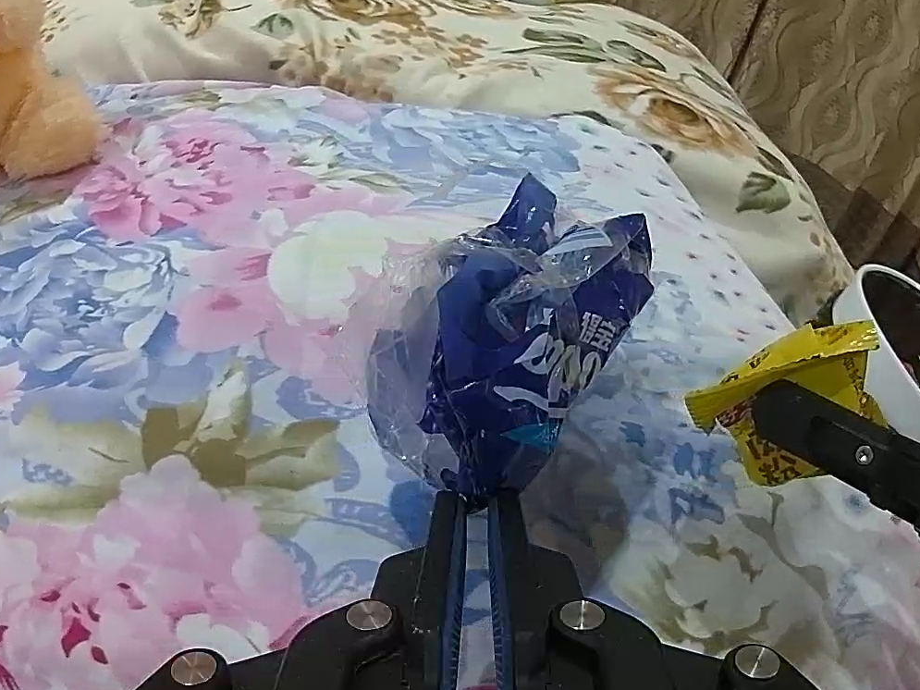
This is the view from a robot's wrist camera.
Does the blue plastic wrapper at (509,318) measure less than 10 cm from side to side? yes
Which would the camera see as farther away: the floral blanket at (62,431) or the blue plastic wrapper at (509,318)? the floral blanket
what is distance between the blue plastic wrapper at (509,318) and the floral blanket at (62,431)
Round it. about 0.16 m
